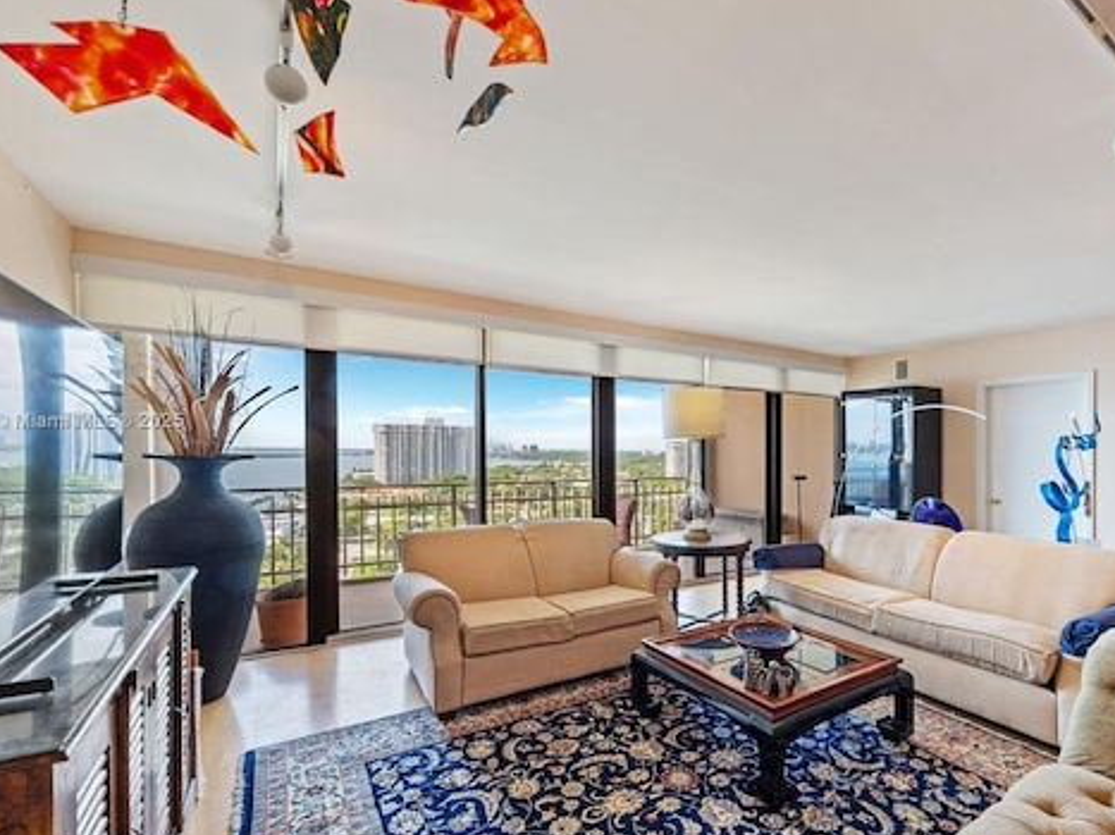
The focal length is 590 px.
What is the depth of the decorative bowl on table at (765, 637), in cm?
250.0
